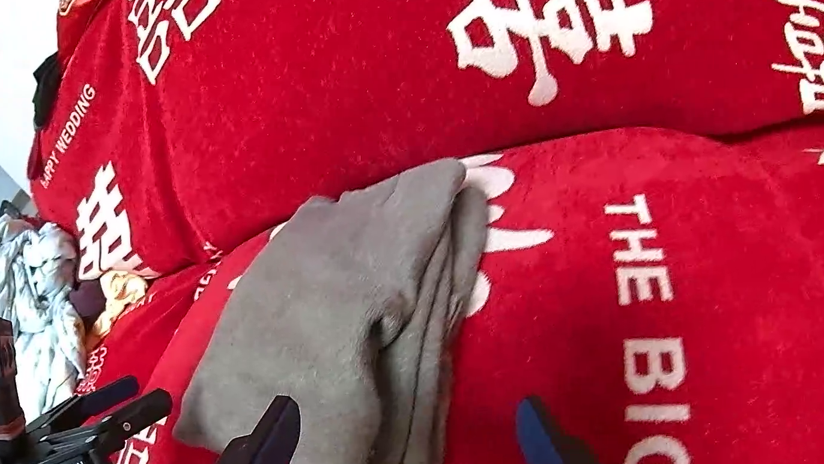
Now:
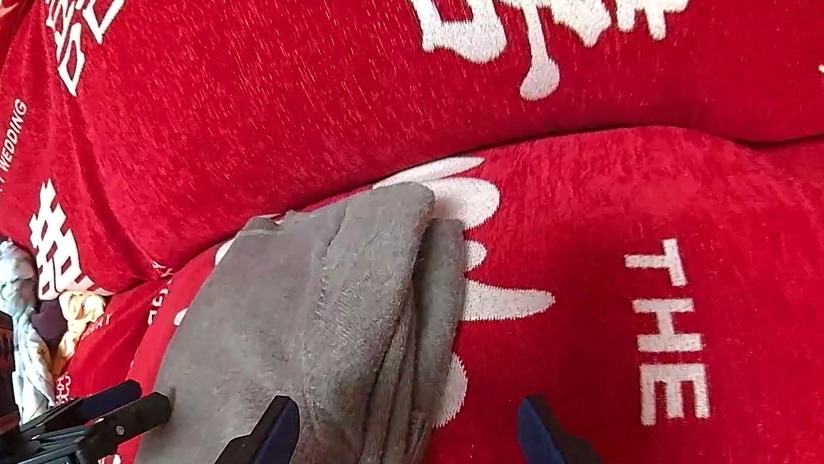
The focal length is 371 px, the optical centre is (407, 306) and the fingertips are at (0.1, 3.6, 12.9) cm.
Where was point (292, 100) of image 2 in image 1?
[357, 99]
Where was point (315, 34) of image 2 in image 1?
[379, 50]
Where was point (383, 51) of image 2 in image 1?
[429, 66]
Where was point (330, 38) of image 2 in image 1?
[390, 54]
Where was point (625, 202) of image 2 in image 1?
[610, 177]
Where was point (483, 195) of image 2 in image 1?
[502, 175]
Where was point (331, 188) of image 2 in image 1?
[381, 173]
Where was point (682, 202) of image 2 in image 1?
[654, 175]
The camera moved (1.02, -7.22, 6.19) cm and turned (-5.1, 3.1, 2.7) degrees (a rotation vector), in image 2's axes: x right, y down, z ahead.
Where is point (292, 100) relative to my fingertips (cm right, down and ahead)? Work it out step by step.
In image 1: (357, 99)
Lens distortion: too large to triangulate
Estimated depth ≈ 23.2 cm
Right of the camera ≈ -8.4 cm
Down from the camera ≈ -15.0 cm
From the fingertips = (right, down, depth) − fingertips = (-8.4, -15.0, 23.2) − (0.1, 3.6, 12.9) = (-8.5, -18.6, 10.3) cm
Between the fingers? no
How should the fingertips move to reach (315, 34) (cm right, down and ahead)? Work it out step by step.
In image 1: (379, 50)
Lens distortion: too large to triangulate
Estimated depth ≈ 19.1 cm
Right of the camera ≈ -6.0 cm
Down from the camera ≈ -17.9 cm
From the fingertips = (right, down, depth) − fingertips = (-6.0, -17.9, 19.1) − (0.1, 3.6, 12.9) = (-6.1, -21.5, 6.2) cm
Between the fingers? no
